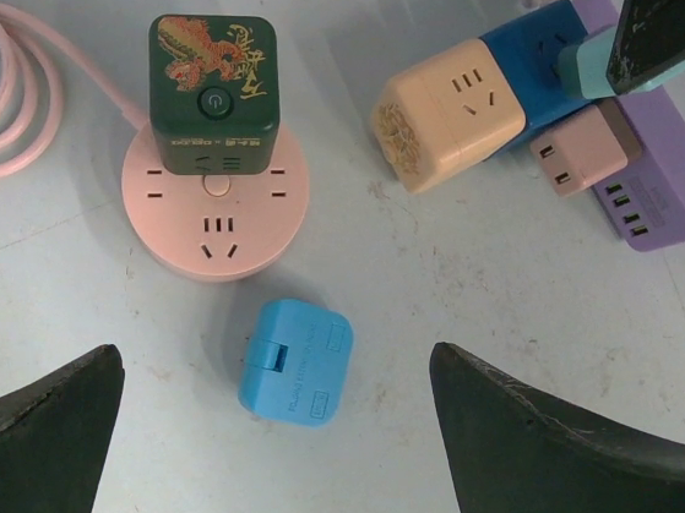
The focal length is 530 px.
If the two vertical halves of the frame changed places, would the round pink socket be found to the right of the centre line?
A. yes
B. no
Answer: A
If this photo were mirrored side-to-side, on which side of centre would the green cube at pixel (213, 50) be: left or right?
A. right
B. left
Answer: A
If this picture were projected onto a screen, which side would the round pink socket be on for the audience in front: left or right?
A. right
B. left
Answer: B
